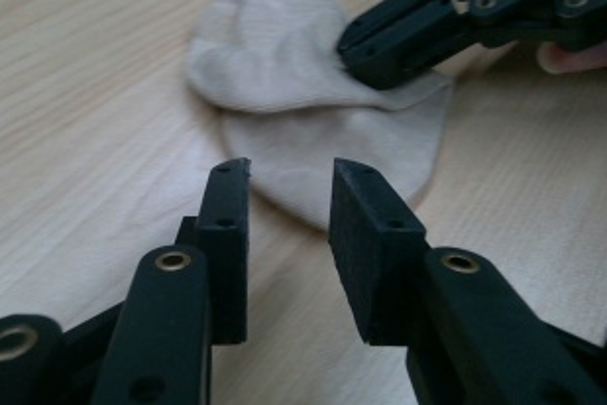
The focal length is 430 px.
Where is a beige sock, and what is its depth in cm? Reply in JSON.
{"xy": [305, 116], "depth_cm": 14.8}
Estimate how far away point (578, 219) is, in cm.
14.9
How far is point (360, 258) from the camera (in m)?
0.081
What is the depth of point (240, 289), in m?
0.076
